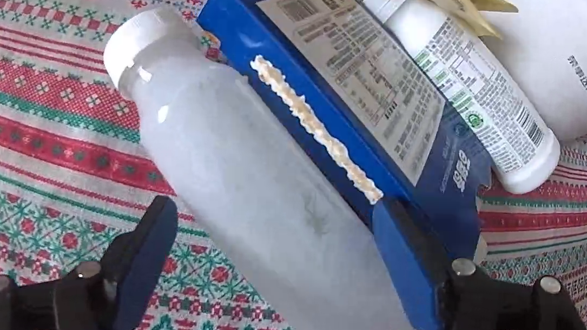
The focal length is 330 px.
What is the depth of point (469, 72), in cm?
15.9
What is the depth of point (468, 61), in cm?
15.9
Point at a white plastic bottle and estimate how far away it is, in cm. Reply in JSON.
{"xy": [454, 58], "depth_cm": 16.0}
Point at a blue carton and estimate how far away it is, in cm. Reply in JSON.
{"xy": [396, 126], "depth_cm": 12.4}
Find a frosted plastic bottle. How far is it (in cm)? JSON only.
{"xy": [267, 207], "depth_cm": 9.9}
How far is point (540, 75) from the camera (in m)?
0.184
